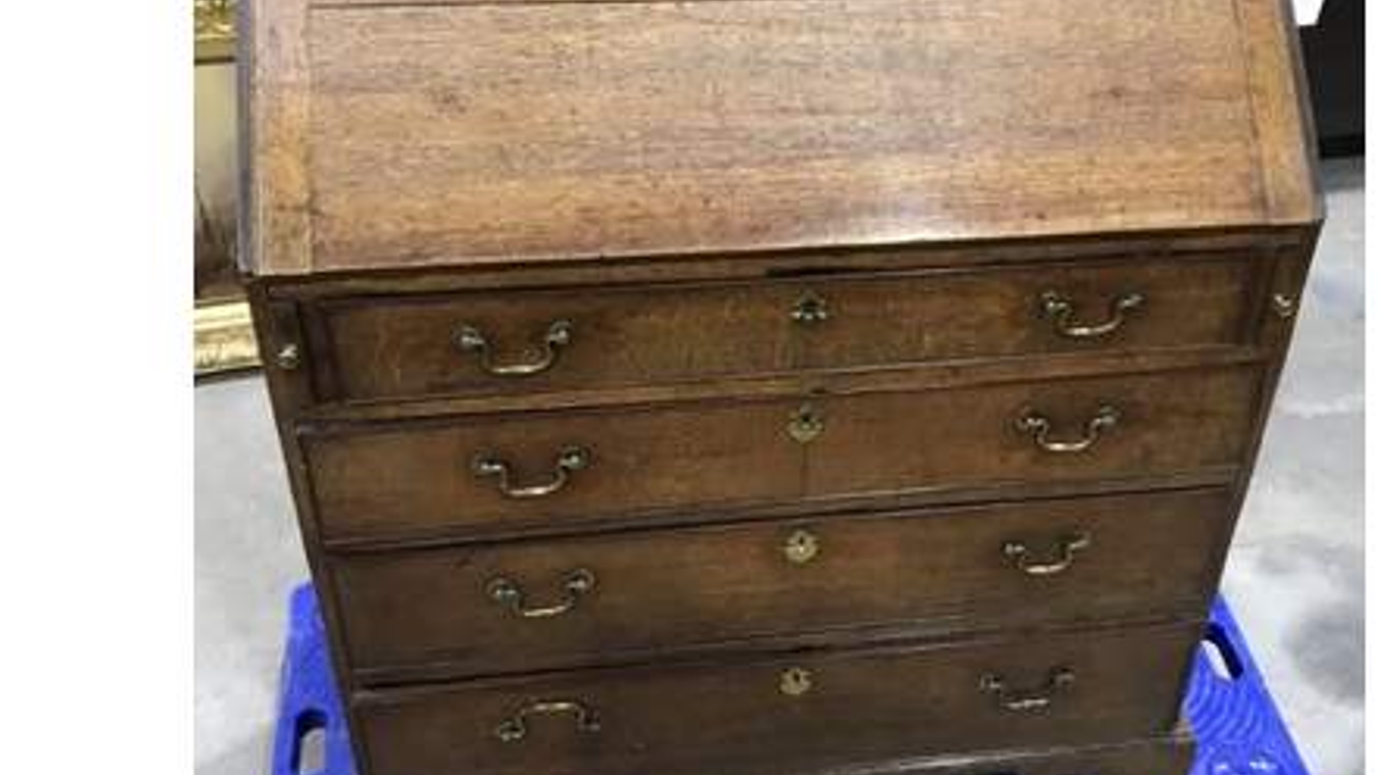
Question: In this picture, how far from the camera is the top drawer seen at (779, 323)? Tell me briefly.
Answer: It's 1.68m away.

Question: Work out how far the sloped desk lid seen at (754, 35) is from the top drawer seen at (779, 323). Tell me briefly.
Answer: Best guess: 0.26m.

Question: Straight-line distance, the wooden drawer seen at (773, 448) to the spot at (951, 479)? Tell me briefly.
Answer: It's about 0.19m.

